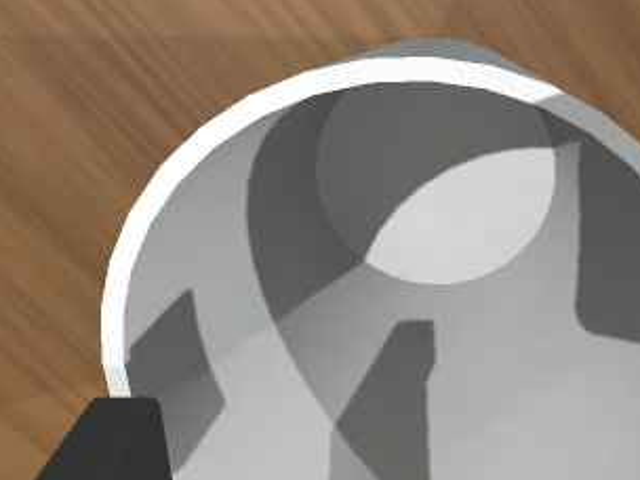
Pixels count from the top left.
I'm checking: the cup at pixel (420,329) further than 10 inches from the camera? Reply YES or NO.
NO
I'm checking: the surface at (478,224) further than 11 inches from the camera? Reply YES or NO.
NO
I'm checking: the surface at (356,224) further than 4 inches from the camera? Reply YES or NO.
YES
I'm checking: the surface at (365,272) further than 20 inches from the camera? Reply YES or NO.
NO
I'm checking: the surface at (68,441) further than 2 inches from the camera? Reply YES or NO.
YES
